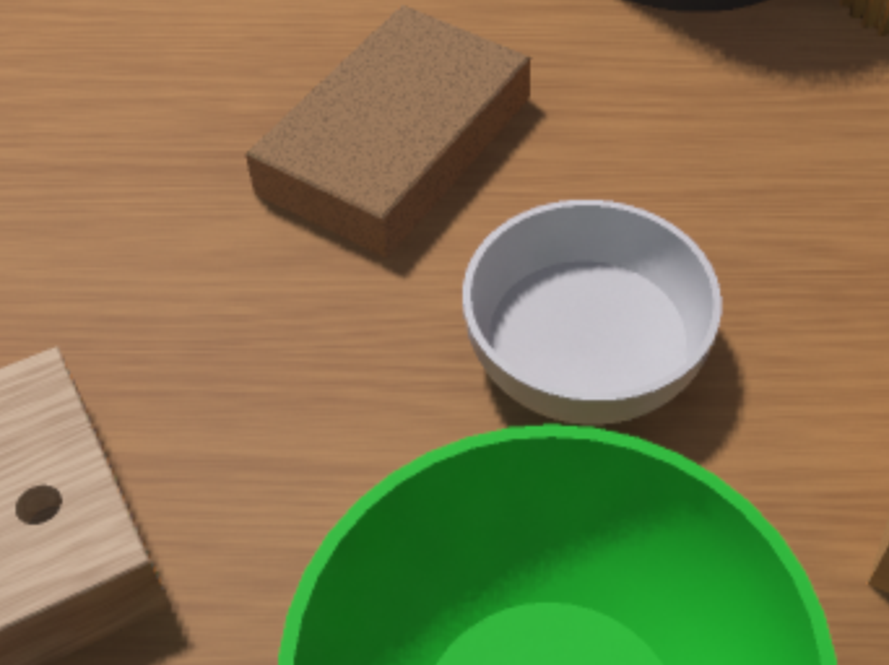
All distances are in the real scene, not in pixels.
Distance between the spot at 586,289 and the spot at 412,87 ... 8.2 centimetres
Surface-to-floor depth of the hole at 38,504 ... 0.9 centimetres
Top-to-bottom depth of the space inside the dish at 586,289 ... 1.7 centimetres
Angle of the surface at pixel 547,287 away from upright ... 90 deg
